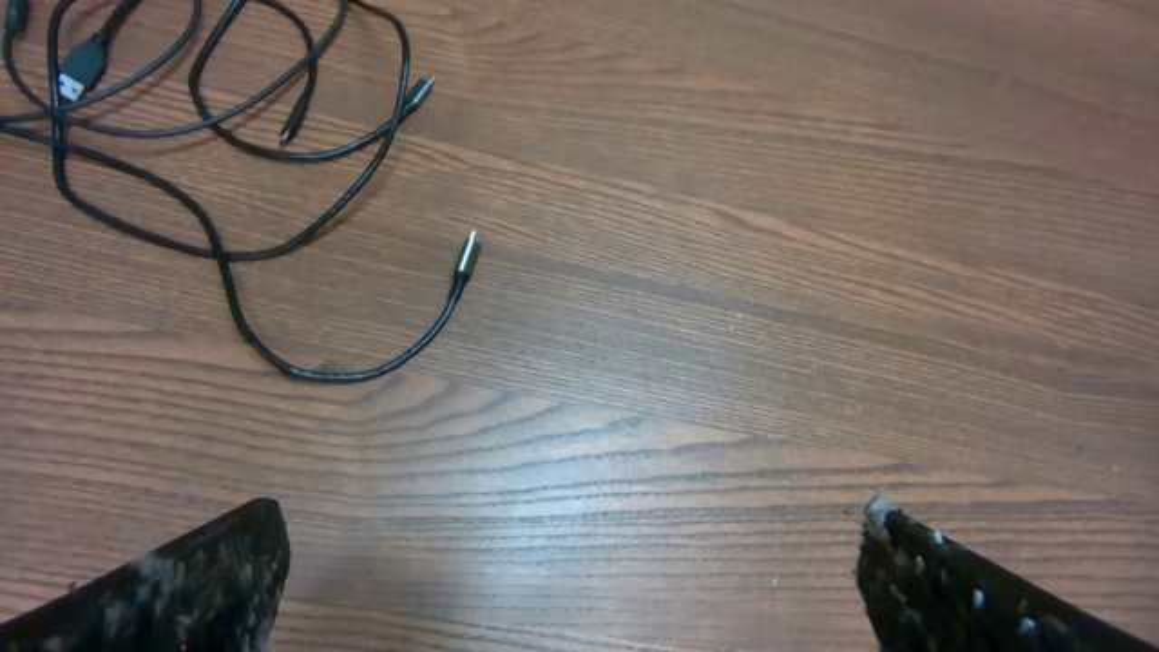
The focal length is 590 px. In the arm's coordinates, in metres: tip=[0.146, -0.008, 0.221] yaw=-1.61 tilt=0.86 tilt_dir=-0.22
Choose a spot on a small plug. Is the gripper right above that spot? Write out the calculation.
Small plug: pixel (82, 69)
Going straight down, the gripper lands at: (480, 555)
Gap right in the picture ≈ -0.262 m
Gap up in the picture ≈ 0.271 m
Picture right, in the arm's axes = (cos(yaw), sin(yaw)) = (cos(-1.61), sin(-1.61)) = (-0.039, -0.999)
Picture up, in the arm's axes = (-sin(yaw), cos(yaw)) = (0.999, -0.039)
Move = gap right × picture right + gap up × picture up = -0.262 × (-0.039, -0.999) + 0.271 × (0.999, -0.039) = (0.281, 0.251) m
Goal = tip + move = (0.146, -0.008) + (0.281, 0.251) = (0.427, 0.243) m
Length of the move = √(0.281² + 0.251²) = 0.377 m
Lined up (within 0.02 m)? 0.377 ≥ 0.02, so no
